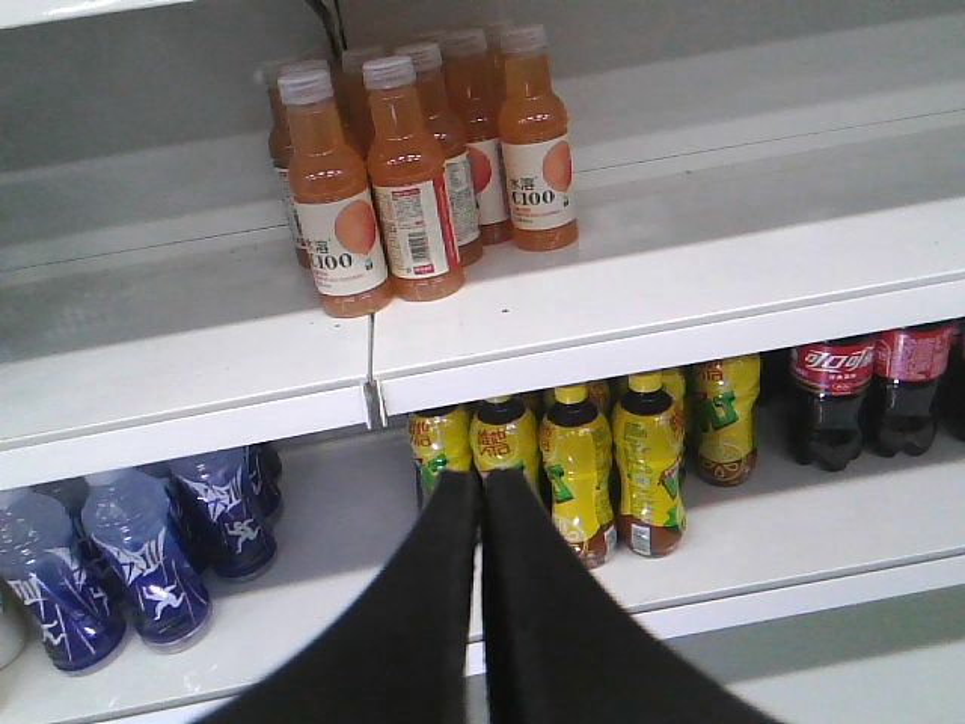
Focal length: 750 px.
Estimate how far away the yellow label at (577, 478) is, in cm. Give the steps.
True size: about 5.4 cm
Edges: (550, 481), (607, 476)
Size in pixels = sqrt((607 - 550)^2 + (481 - 476)^2) = 57 px
Depth = focal length * true size / size in pixels = 750 * 5.4 / 57 = 71.1 cm
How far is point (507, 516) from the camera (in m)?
0.099
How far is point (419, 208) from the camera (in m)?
0.613
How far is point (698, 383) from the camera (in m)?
0.770
